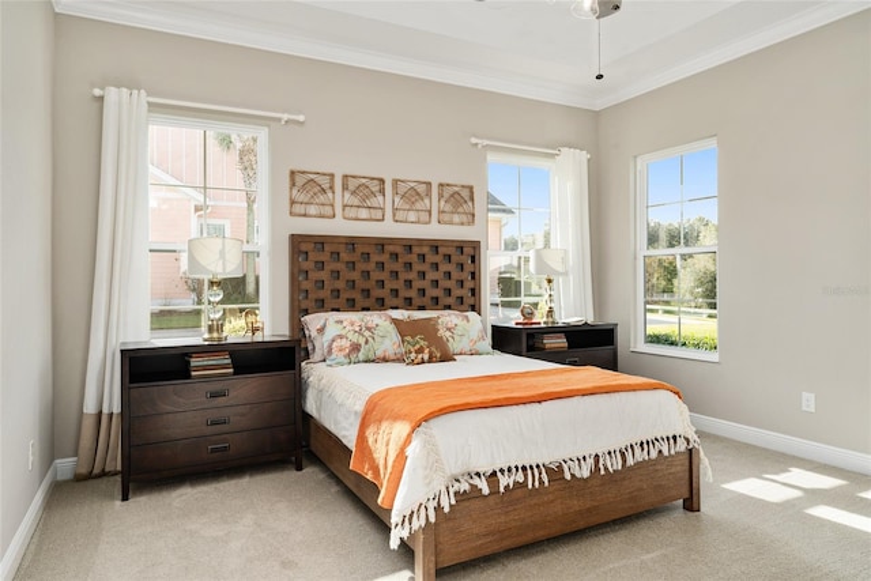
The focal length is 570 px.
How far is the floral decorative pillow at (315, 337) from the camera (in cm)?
381.6
